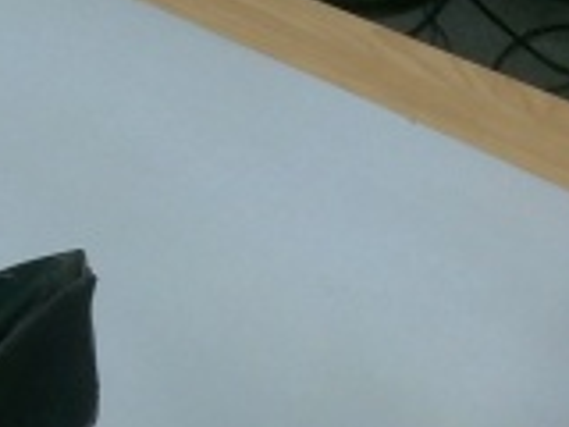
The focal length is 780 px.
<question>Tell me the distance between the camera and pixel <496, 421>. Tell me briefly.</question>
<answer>Roughly 27.0 cm.</answer>
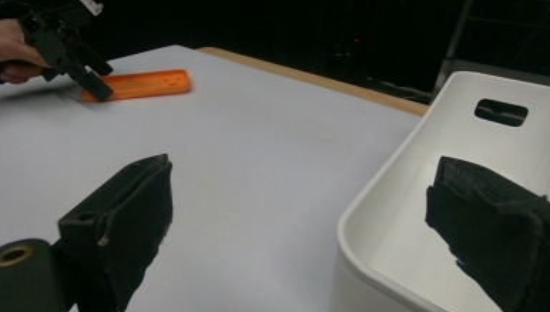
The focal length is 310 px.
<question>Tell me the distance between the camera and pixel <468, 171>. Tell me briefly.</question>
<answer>Roughly 8.0 cm.</answer>
